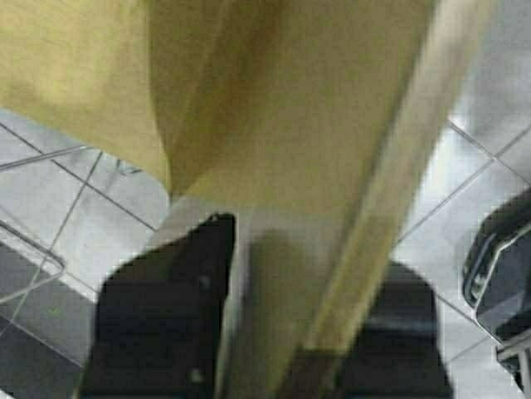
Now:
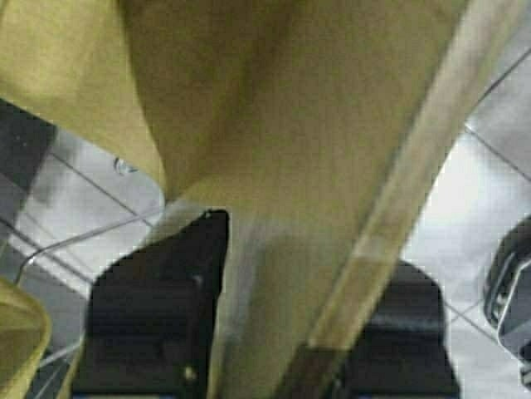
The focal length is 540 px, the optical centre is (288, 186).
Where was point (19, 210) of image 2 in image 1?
out of view
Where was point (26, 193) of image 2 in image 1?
out of view
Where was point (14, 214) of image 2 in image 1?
out of view
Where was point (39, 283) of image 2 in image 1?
out of view
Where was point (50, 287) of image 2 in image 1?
out of view
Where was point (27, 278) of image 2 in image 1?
out of view
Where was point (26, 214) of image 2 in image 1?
out of view
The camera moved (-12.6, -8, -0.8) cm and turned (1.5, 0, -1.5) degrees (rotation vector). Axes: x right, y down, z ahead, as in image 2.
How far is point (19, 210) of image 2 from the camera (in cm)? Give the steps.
In image 1: out of view, so can't triangulate
Depth ~ 107.7 cm
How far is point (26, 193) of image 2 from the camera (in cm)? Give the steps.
In image 1: out of view, so can't triangulate
Depth ~ 104.6 cm
